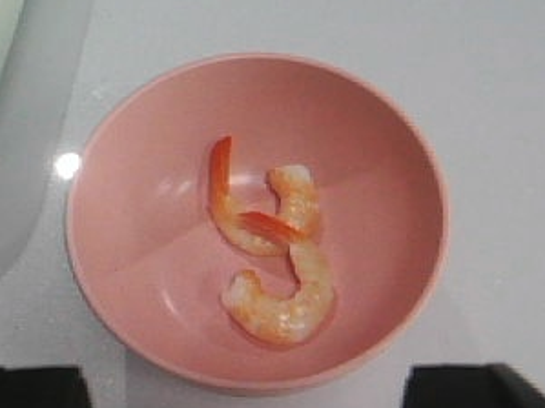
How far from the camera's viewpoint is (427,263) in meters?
0.318

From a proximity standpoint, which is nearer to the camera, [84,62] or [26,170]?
[26,170]

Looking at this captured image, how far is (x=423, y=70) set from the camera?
425 millimetres

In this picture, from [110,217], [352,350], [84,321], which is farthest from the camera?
[84,321]

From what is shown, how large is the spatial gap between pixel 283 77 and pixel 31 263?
12.9 centimetres

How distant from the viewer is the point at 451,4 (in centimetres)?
44.5

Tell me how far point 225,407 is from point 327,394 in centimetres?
3.9

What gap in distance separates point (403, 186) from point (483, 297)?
0.060 meters

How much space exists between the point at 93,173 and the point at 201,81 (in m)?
0.058

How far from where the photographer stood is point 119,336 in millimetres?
289

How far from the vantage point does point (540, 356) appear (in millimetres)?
355

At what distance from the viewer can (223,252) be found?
1.195ft

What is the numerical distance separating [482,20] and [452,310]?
0.508 ft

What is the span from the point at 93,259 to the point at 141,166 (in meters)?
0.049

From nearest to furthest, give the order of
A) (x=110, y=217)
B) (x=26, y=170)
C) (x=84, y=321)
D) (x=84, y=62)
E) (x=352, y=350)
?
(x=352, y=350) → (x=110, y=217) → (x=84, y=321) → (x=26, y=170) → (x=84, y=62)

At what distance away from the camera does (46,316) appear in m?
0.359

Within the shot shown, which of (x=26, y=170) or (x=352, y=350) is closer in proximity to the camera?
(x=352, y=350)

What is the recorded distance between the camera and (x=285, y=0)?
0.444 metres

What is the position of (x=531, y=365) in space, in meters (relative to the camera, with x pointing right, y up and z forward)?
(0.099, -0.062, 0.354)

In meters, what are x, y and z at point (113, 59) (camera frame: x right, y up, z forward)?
(-0.076, 0.069, 0.423)

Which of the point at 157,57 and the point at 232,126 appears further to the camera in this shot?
the point at 157,57

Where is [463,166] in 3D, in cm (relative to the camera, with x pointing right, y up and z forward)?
(8.4, 1.6, 39.8)

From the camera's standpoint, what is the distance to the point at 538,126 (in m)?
0.410
